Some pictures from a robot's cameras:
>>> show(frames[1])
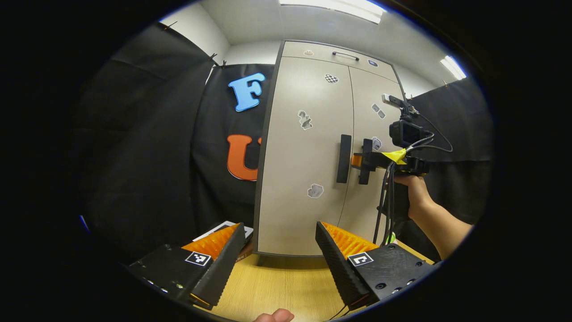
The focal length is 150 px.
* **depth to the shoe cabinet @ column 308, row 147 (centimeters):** 38
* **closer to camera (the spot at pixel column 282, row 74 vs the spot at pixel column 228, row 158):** spot at pixel column 282, row 74
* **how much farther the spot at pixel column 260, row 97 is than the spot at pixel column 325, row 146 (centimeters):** 42
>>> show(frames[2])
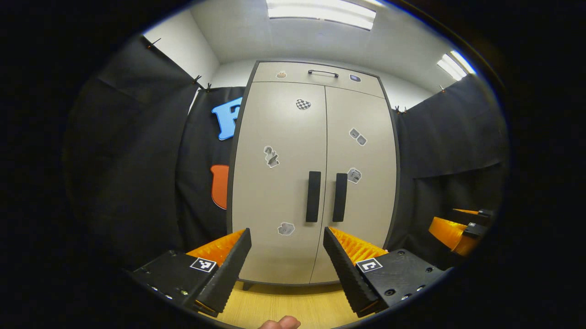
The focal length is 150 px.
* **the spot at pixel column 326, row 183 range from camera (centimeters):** 36
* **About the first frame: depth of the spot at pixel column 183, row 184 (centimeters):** 63
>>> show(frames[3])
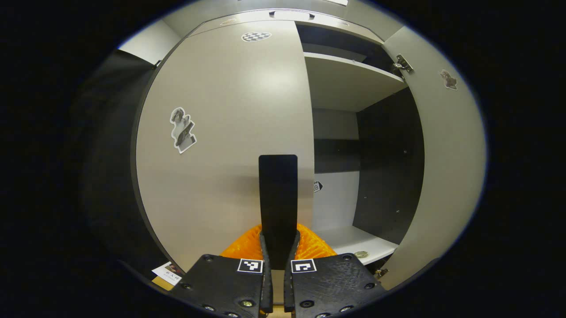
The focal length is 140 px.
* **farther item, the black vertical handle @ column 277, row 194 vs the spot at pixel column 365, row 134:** spot at pixel column 365, row 134
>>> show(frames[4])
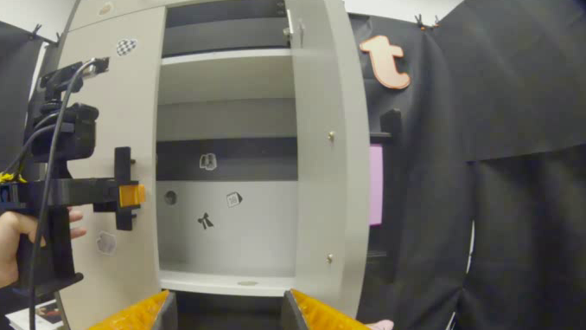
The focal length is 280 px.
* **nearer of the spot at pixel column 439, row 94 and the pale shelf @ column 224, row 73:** pale shelf @ column 224, row 73
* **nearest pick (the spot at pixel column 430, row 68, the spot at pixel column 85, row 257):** spot at pixel column 85, row 257
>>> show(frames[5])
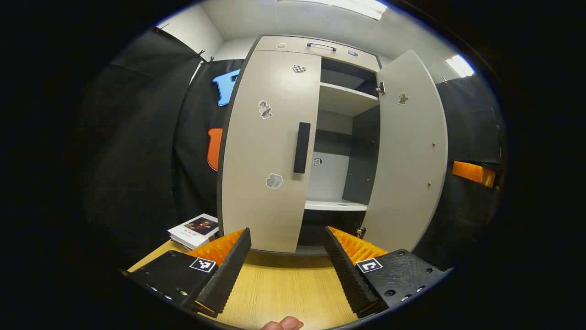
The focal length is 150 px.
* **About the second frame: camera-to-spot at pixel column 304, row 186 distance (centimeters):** 36
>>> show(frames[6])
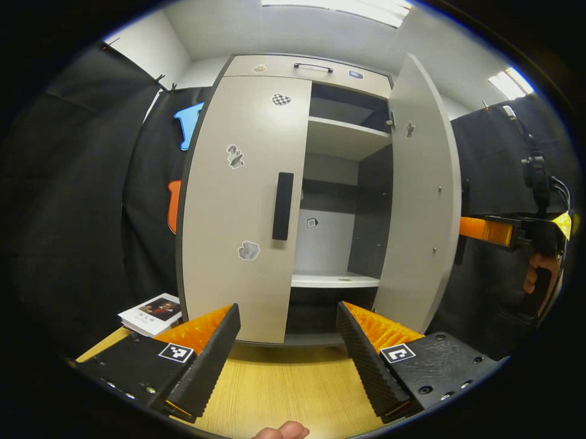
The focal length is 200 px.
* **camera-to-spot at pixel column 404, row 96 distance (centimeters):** 34
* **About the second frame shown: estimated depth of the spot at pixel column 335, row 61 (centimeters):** 122
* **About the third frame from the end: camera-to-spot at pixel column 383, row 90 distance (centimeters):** 100
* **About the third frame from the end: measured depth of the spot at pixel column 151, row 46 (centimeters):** 42
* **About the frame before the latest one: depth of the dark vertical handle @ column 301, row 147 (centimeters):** 36
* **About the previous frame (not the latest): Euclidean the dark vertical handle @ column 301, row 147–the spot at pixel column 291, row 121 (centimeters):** 9
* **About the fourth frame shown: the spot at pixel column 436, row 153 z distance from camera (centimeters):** 98
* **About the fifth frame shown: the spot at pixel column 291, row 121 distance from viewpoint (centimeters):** 37
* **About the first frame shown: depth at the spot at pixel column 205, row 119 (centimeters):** 73
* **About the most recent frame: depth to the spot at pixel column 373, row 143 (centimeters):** 46
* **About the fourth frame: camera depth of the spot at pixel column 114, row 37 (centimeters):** 42
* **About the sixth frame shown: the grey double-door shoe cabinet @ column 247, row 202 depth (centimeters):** 38
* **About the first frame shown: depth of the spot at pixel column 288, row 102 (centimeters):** 37
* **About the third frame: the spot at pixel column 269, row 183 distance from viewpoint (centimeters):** 10
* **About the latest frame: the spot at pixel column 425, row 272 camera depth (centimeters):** 28
